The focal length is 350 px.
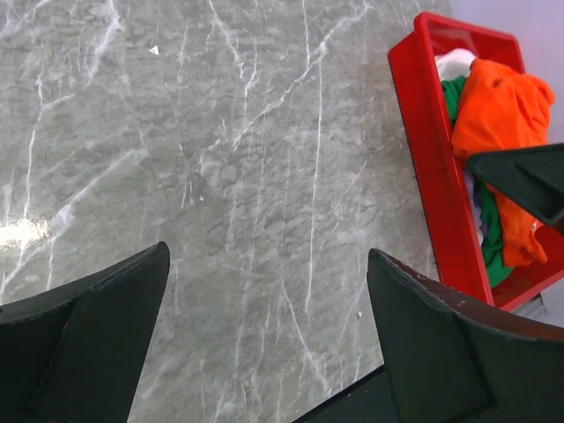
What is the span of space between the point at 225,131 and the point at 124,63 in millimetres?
116

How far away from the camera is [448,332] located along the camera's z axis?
77 millimetres

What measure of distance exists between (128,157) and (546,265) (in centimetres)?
68.3

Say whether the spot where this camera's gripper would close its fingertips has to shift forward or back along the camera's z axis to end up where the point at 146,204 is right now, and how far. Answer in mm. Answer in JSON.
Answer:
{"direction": "forward", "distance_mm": 175}

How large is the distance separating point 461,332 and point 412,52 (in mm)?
522

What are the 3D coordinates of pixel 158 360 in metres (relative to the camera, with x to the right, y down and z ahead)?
(-0.111, 0.133, 0.310)

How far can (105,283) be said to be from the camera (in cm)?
9.8

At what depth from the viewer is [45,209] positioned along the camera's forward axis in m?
0.283

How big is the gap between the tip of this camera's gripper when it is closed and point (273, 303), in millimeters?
242

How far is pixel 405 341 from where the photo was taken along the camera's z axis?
103 millimetres

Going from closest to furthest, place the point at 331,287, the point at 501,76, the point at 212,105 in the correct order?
the point at 212,105 → the point at 331,287 → the point at 501,76

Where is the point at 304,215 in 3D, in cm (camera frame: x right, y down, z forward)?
(2.9, 0.2, 41.6)

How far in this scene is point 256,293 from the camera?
36.9cm

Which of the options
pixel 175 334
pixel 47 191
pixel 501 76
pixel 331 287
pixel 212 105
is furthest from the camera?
pixel 501 76

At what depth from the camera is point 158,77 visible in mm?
348

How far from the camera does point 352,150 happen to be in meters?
0.474

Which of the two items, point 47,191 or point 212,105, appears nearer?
point 47,191

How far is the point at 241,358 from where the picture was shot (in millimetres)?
350

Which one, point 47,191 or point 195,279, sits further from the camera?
point 195,279

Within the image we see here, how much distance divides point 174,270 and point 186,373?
3.81 inches

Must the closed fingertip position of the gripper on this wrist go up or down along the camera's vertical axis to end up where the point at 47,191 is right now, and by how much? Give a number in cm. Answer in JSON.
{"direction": "up", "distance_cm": 3.6}

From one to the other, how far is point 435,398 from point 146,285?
0.098 m

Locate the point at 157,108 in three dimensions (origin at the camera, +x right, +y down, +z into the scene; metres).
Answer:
(-0.123, -0.105, 0.343)

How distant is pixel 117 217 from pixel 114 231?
0.013 metres

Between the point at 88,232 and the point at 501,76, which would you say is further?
the point at 501,76

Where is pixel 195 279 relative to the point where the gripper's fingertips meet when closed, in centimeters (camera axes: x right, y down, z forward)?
(-7.8, 4.7, 18.8)

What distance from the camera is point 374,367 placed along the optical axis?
17.22 inches
